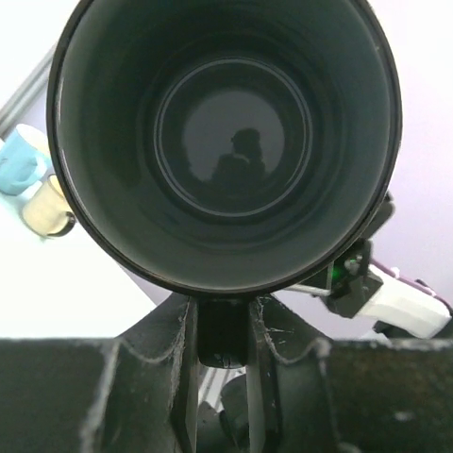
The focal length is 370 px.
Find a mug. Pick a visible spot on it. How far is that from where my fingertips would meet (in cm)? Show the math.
Where the fingertips would meet: at (224, 273), depth ≈ 14.9 cm
Mug: at (23, 160), depth ≈ 63.1 cm
Forward = object depth - fingertip depth = 63.1 - 14.9 = 48.2 cm
Right of the fingertips ≈ -35.3 cm
Down from the fingertips ≈ -13.6 cm
Distance = √(forward² + right² + down²) = √(48.2² + (-35.3)² + (-13.6)²) = 61.3 cm
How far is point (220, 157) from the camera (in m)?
0.130
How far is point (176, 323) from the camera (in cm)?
8.8
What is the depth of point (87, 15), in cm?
9.0
